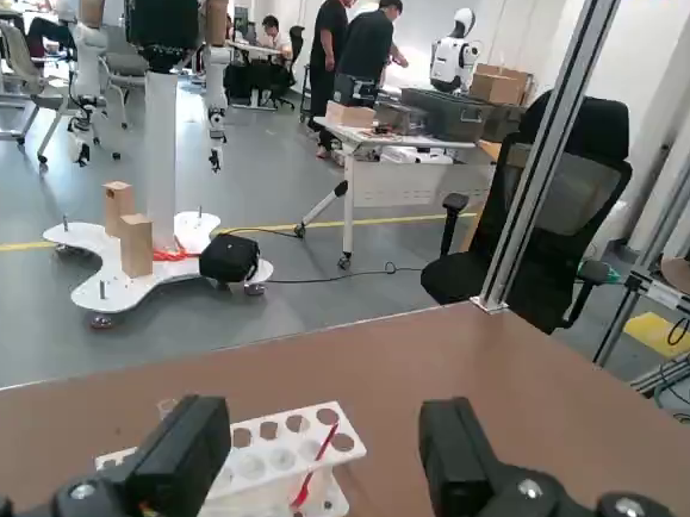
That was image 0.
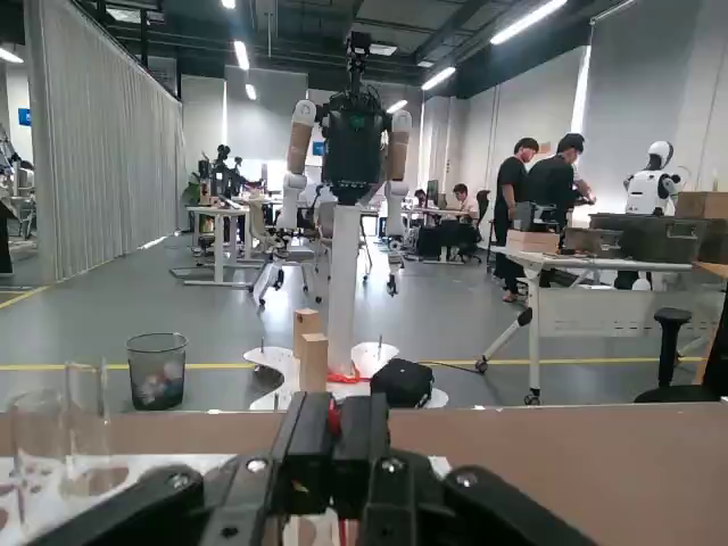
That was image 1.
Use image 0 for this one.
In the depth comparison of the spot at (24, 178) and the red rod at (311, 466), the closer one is the red rod at (311, 466).
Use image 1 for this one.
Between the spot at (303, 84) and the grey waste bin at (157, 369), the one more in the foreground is the grey waste bin at (157, 369).
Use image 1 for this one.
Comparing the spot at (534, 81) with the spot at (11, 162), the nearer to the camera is the spot at (11, 162).
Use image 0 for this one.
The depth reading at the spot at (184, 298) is 2.1 m.
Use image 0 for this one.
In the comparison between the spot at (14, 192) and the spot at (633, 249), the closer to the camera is the spot at (14, 192).
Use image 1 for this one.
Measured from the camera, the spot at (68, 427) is 0.2 m away.
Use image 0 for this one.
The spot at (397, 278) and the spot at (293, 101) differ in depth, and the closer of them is the spot at (397, 278).
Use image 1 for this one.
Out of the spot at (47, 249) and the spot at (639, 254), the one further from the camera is the spot at (47, 249).
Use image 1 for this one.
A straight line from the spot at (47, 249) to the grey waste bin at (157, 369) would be 2.8 m long.
